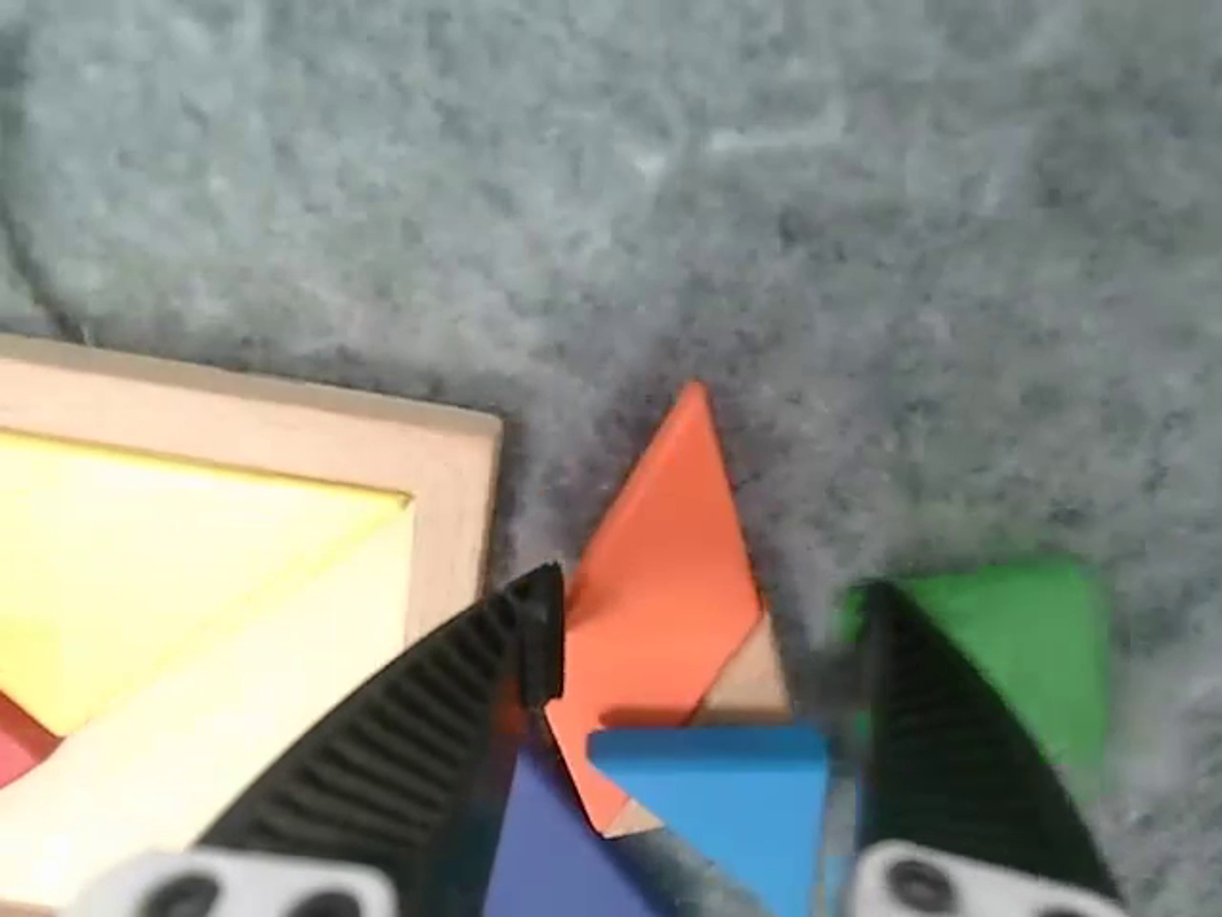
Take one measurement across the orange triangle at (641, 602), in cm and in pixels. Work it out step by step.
Physical size ~ 2.7 cm
Edges: (579, 564), (734, 658)
Size in the image = sqrt((734 - 579)**2 + (658 - 564)**2) = 181 px
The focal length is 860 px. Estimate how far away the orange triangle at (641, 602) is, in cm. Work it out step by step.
Distance = focal length * physical size / size in the image = 860 * 2.7 / 181 = 12.8 cm
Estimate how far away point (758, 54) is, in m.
0.099
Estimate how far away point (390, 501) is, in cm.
11.5
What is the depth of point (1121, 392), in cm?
11.4
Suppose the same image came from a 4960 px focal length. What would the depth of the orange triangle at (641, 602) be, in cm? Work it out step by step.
Distance = focal length * physical size / size in the image = 4960 * 2.7 / 181 = 74.0 cm
